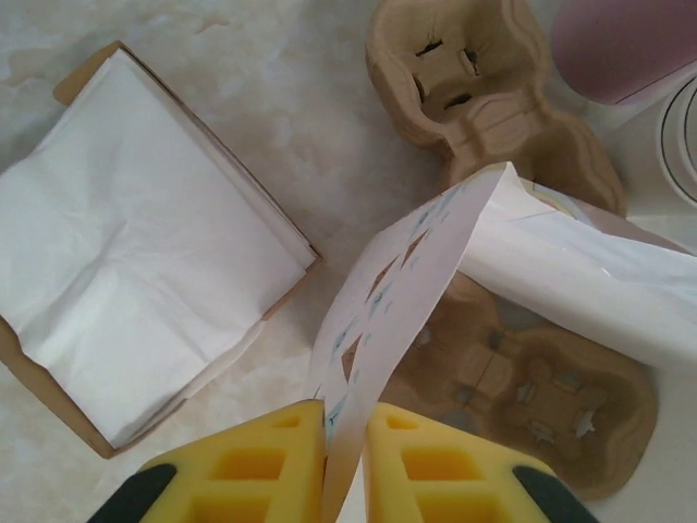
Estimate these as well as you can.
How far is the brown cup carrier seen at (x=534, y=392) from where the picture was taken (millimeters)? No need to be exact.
335
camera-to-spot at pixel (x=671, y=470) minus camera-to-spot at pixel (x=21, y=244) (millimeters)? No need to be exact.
-62
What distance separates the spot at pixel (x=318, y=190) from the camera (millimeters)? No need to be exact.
346
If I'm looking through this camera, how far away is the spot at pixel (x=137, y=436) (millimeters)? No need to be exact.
302
